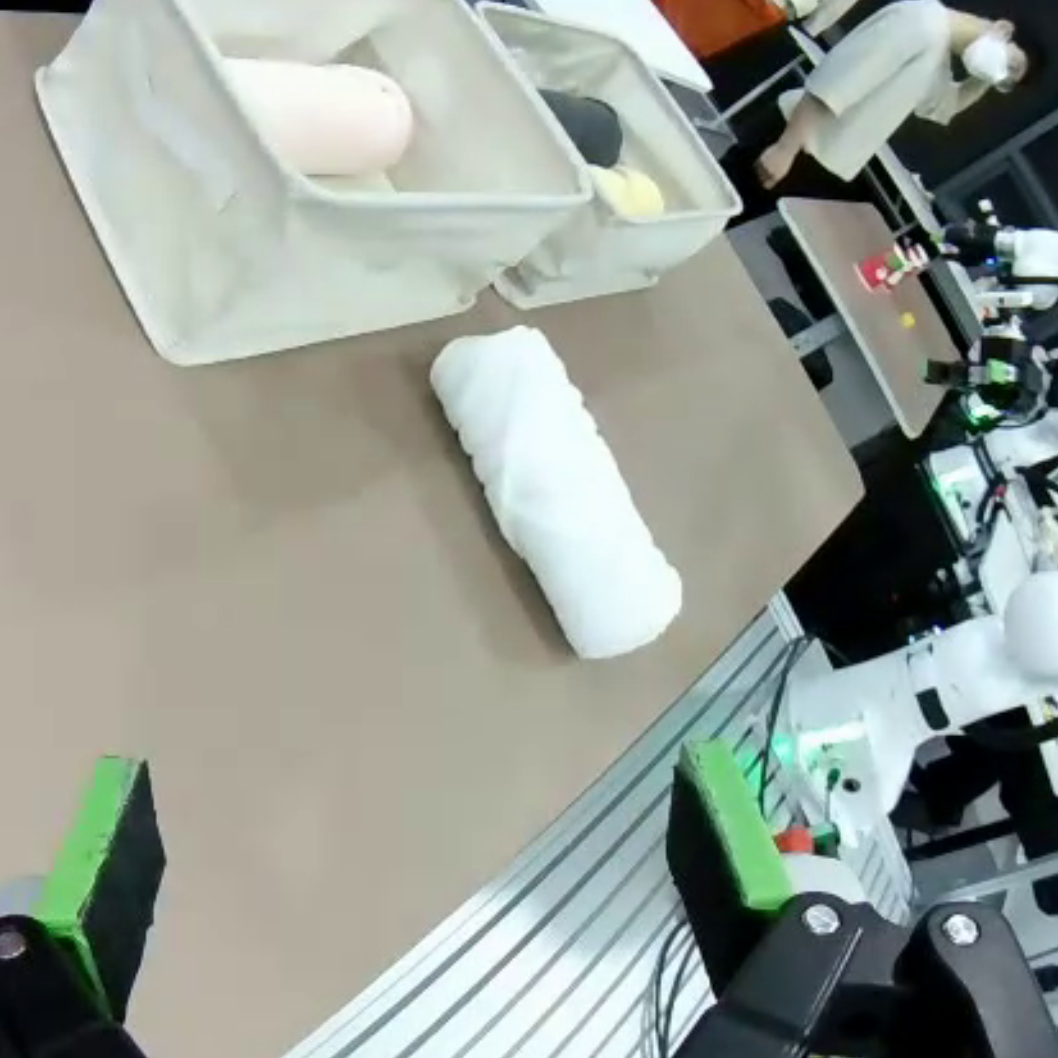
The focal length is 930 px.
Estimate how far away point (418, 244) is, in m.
0.488
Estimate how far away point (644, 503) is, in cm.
70.1
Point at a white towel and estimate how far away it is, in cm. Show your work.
Pixel: (552, 482)
Opposite edges: (472, 336), (639, 645)
Size in the image = √((639 − 472)² + (645 − 336)²) = 351 px
Physical size ≈ 20.8 cm
Distance = focal length × physical size / size in the image = 930 × 20.8 / 351 = 55.1 cm
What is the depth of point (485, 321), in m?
0.663
